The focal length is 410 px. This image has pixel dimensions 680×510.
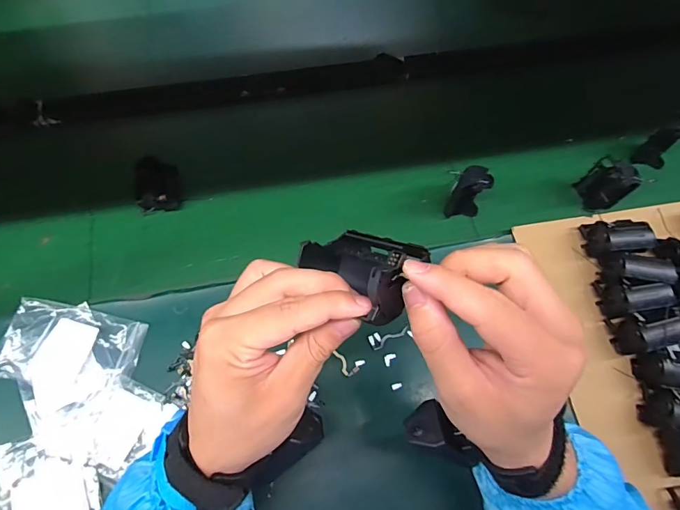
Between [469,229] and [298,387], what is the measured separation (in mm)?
400

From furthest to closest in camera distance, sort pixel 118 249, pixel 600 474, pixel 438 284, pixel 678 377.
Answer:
pixel 118 249, pixel 678 377, pixel 600 474, pixel 438 284

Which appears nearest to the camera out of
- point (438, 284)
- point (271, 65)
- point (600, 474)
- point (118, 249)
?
point (438, 284)

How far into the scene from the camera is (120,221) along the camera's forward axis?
54.3 centimetres

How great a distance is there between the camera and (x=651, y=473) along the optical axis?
0.445 metres

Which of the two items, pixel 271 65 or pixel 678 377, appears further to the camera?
pixel 271 65

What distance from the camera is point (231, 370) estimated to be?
0.720 feet

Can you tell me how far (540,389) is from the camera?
20.7 cm

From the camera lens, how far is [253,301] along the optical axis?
9.58 inches

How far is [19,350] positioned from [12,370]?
0.023 m

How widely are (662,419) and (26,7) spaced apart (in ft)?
3.739

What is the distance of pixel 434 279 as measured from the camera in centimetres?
21.2

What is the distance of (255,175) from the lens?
0.787 m

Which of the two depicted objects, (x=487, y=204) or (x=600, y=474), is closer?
(x=600, y=474)

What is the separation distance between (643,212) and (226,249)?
0.552 metres

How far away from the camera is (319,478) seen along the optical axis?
44.9 cm

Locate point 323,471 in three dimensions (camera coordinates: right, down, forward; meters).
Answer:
(-0.019, 0.237, 0.451)

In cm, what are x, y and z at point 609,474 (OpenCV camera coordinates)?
(19.2, 15.6, 29.8)

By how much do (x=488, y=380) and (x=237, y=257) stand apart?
39.4cm

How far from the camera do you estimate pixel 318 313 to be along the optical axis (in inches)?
8.72

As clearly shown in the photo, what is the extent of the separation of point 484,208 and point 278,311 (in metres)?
0.431

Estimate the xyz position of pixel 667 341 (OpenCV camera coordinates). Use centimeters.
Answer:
(36.1, 9.5, 46.4)

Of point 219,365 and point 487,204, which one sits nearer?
point 219,365
